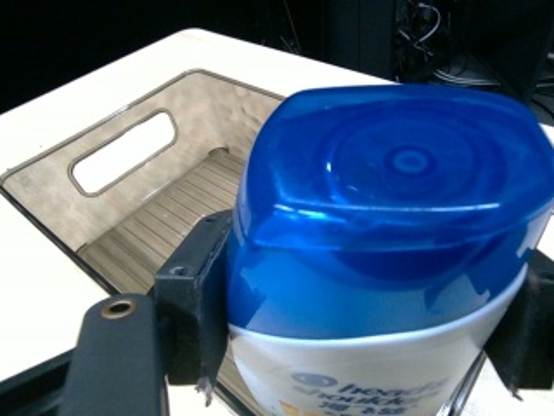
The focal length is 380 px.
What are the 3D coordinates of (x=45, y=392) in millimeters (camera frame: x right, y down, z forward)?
(-38, 31, 66)

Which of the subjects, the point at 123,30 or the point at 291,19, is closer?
the point at 123,30

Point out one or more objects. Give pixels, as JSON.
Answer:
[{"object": "shampoo bottle", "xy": [376, 260]}]

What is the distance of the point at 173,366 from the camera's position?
0.075 m

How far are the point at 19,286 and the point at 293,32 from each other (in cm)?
130.0

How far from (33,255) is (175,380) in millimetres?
272

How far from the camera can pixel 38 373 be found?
0.215 feet

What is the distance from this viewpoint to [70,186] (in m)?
0.262

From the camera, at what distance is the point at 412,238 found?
0.054m

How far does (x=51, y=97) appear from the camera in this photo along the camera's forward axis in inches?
18.26

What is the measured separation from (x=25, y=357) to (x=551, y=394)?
29.1 centimetres

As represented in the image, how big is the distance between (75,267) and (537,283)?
28.9 cm

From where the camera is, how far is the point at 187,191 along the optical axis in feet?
1.027

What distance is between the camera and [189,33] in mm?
545

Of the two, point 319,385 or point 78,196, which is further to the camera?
point 78,196

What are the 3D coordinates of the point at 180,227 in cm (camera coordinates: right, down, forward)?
(-7.0, 1.5, 28.6)

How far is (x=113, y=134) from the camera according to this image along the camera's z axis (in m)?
0.267

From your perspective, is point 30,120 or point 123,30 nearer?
point 30,120
